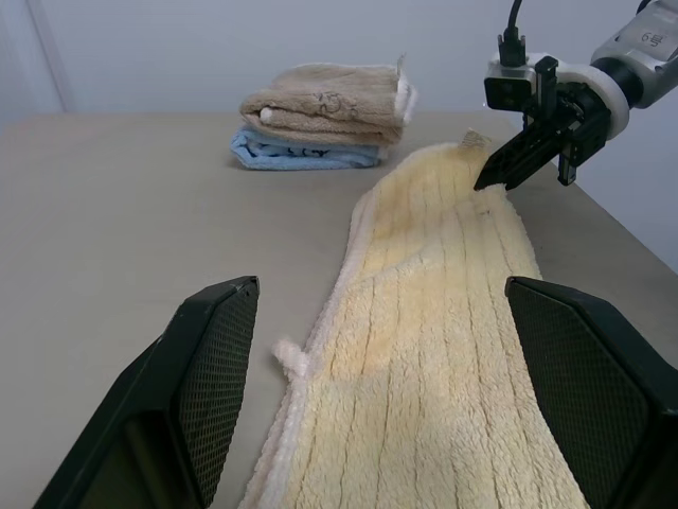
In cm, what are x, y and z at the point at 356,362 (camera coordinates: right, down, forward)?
(0.7, 4.6, 18.1)

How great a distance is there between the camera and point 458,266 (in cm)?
24.1

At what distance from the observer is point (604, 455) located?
6.7 cm

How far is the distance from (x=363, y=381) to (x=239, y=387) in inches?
3.64

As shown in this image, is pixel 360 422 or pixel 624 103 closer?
pixel 360 422

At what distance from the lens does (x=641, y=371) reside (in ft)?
0.199

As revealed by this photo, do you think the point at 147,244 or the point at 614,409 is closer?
the point at 614,409

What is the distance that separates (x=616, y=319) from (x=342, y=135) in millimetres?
337

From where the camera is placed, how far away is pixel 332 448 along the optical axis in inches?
5.77

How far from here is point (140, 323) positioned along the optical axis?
21.2cm

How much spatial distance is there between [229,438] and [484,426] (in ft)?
0.347

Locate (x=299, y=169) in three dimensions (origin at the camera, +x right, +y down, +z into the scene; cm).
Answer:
(-4.0, -8.6, 40.7)

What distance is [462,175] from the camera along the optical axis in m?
0.346

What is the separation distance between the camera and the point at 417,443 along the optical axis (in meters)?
0.147

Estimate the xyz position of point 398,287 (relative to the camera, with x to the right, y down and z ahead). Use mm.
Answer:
(31, 16, 223)

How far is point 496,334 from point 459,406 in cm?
4.7

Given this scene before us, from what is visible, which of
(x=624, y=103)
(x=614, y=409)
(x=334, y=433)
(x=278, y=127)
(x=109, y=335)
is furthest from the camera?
(x=278, y=127)

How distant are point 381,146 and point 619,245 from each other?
0.209 metres

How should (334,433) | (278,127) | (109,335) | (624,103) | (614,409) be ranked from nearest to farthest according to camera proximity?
(614,409), (334,433), (109,335), (624,103), (278,127)

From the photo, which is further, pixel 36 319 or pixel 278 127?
pixel 278 127

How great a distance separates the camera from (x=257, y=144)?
1.328 feet

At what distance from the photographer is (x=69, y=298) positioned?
0.765 feet

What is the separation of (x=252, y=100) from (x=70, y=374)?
272mm
